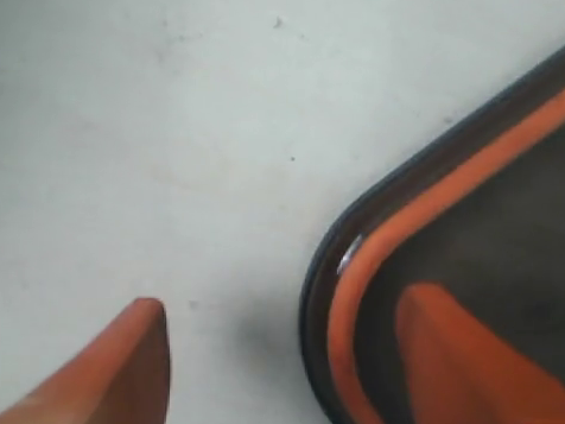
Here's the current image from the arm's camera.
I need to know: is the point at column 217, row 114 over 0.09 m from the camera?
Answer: yes
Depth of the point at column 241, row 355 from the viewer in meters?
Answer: 0.156
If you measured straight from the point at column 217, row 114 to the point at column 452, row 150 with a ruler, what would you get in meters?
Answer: 0.061
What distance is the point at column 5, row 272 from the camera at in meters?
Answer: 0.144
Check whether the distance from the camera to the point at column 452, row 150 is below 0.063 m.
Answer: no
